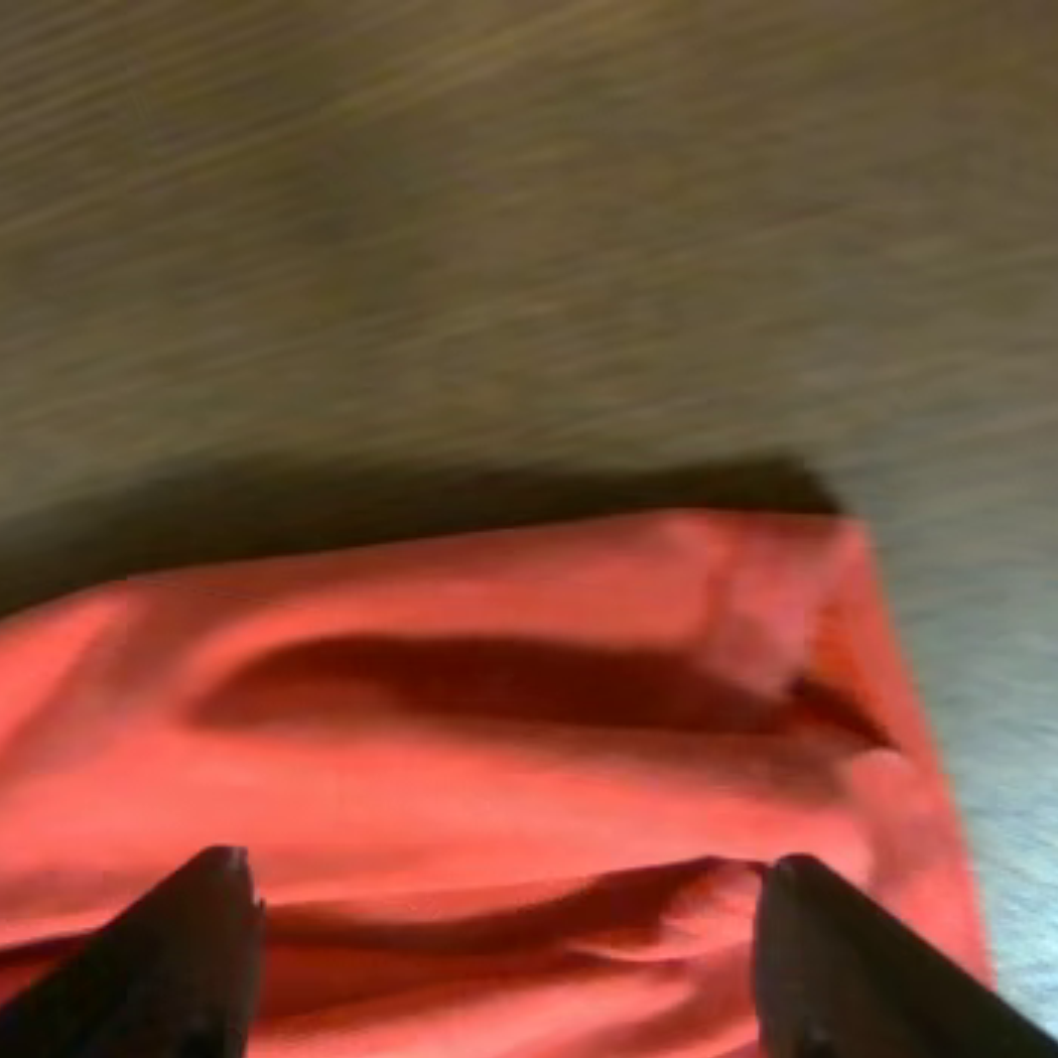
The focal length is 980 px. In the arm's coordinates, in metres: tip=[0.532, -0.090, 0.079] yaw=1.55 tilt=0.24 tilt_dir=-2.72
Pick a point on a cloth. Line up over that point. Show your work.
Cloth: pixel (509, 730)
Spot straight below the gripper: (550, 664)
Gap right in the picture ≈ -0.006 m
Gap up in the picture ≈ -0.009 m
Picture right, in the arm's axes = (cos(yaw), sin(yaw)) = (cos(1.55), sin(1.55)) = (0.021, 1.000)
Picture up, in the arm's axes = (-sin(yaw), cos(yaw)) = (-1.000, 0.021)
Move = gap right · picture right + gap up · picture up = -0.006 · (0.021, 1.000) + (-0.009) · (-1.000, 0.021) = (0.009, -0.006) m
New position = tip + move = (0.532, -0.090) + (0.009, -0.006) = (0.541, -0.096) m
Distance to move = √(0.009² + (-0.006)²) = 0.011 m
Lined up before the move (within 0.02 m)? 0.011 < 0.02, so yes
